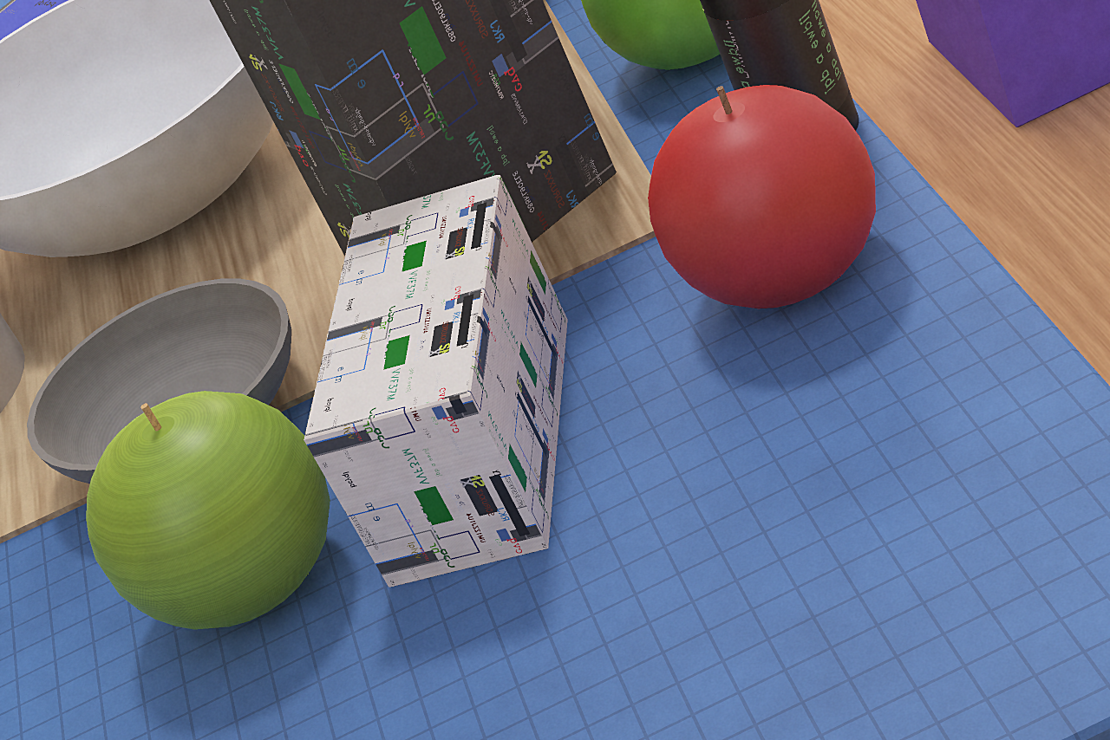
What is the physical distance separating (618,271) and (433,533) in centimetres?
16.1

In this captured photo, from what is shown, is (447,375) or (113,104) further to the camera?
(113,104)

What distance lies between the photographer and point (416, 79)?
0.83 m

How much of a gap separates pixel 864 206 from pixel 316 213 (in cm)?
29.5

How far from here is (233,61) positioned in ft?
3.52

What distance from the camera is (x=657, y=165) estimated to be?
78.3cm

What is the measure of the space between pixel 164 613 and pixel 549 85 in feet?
0.87

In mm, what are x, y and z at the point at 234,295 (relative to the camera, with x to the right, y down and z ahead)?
(-129, -30, 897)

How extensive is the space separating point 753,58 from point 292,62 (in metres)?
0.17

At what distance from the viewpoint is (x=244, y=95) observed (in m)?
0.96

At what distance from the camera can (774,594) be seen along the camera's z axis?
0.69 metres

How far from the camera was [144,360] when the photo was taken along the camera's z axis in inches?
35.76

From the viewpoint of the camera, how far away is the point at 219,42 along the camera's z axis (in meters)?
1.08

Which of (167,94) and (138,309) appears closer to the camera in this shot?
(138,309)

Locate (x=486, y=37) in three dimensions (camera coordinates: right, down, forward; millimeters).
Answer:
(-26, -127, 850)

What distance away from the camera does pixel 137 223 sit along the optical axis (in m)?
0.97

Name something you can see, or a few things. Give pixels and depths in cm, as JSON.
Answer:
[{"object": "bowl", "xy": [106, 106], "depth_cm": 109.4}]

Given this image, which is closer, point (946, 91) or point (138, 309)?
point (138, 309)
